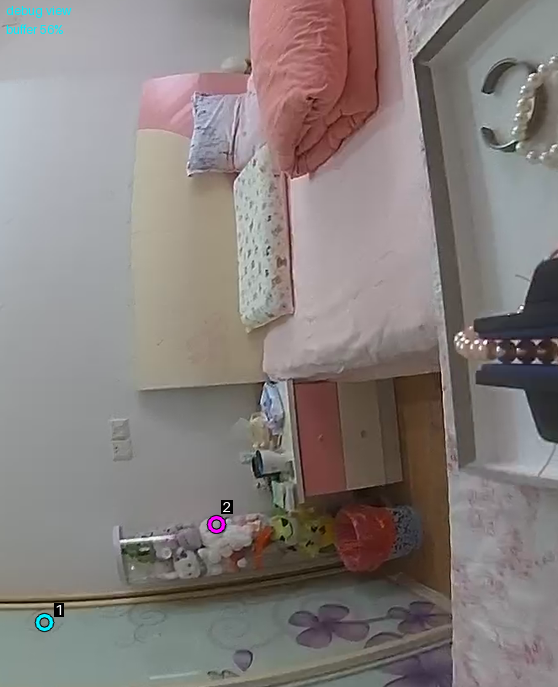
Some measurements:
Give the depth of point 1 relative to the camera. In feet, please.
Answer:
5.6 ft from the camera.
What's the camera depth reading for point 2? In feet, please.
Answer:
6.6 ft from the camera.
